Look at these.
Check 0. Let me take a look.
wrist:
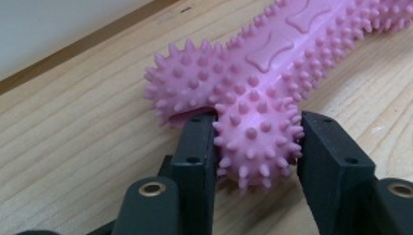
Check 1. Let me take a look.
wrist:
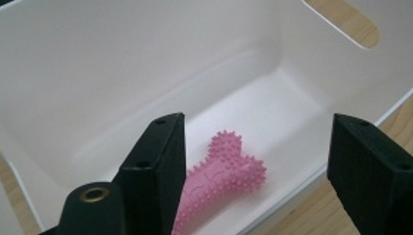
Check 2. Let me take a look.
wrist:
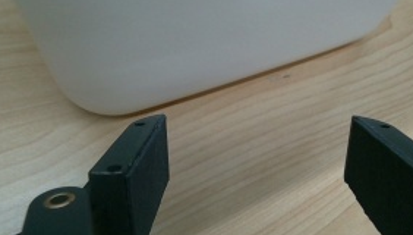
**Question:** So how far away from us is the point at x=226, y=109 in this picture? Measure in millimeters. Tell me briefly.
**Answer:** Close to 207 millimetres.

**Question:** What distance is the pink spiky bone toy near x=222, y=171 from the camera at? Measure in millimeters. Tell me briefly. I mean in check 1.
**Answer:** About 253 millimetres.

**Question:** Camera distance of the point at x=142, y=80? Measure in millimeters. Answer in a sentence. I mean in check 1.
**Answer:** It's roughly 298 millimetres from the lens.

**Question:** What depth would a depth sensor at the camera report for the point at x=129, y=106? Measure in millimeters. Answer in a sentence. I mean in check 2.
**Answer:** I'd estimate 182 millimetres.

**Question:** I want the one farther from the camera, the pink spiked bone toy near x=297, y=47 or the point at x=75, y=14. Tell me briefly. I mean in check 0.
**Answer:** The point at x=75, y=14.

